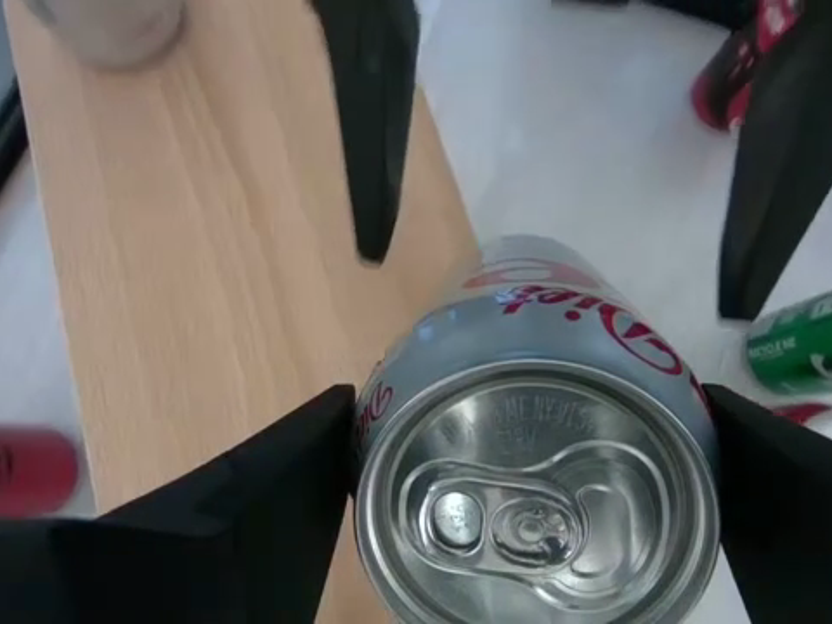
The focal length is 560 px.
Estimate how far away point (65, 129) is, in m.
0.277
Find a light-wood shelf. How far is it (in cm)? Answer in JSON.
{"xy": [181, 260], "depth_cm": 26.5}
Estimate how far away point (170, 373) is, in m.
0.254
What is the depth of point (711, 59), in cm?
44.3
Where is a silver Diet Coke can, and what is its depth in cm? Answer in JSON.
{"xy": [527, 503], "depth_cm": 8.1}
